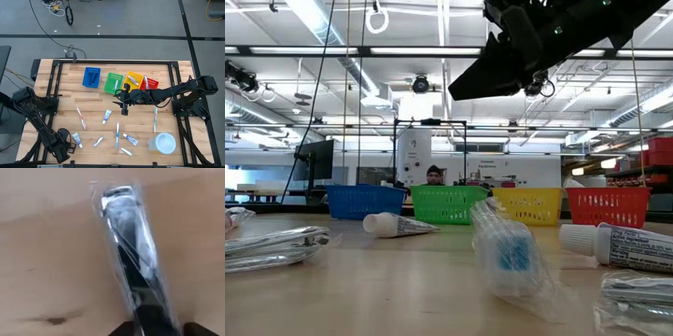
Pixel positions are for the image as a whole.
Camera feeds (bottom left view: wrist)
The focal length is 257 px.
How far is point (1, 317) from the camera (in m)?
0.118
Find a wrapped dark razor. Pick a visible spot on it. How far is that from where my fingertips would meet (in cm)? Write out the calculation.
Where the fingertips would meet: pixel (162, 335), depth ≈ 11.0 cm
Wrapped dark razor: pixel (141, 296), depth ≈ 9.7 cm
Forward = object depth − fingertip depth = 9.7 − 11.0 = -1.3 cm
Right of the fingertips ≈ -0.9 cm
Down from the fingertips ≈ -1.7 cm
Straight-line distance = √(forward² + right² + down²) = √((-1.3)² + (-0.9)² + (-1.7)²) = 2.3 cm
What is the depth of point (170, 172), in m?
0.085
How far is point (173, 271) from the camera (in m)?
0.102
